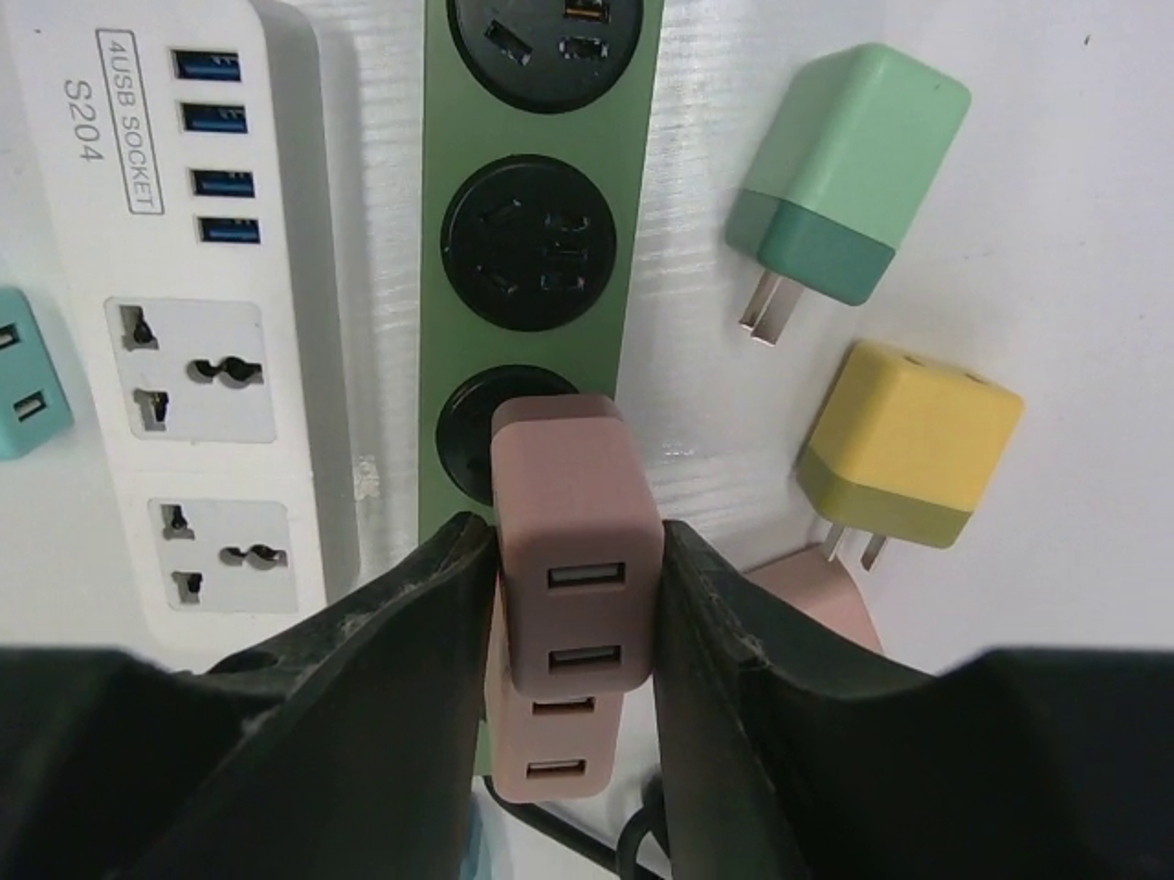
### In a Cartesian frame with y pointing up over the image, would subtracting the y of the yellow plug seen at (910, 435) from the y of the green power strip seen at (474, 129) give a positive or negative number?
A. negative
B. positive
B

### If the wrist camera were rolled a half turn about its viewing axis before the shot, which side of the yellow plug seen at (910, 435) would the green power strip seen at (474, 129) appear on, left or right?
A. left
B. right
B

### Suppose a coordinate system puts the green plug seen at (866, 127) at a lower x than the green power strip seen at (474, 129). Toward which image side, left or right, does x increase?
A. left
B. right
A

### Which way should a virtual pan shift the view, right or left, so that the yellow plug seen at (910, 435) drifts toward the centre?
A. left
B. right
B

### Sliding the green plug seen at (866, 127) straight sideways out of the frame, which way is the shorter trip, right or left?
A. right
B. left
A

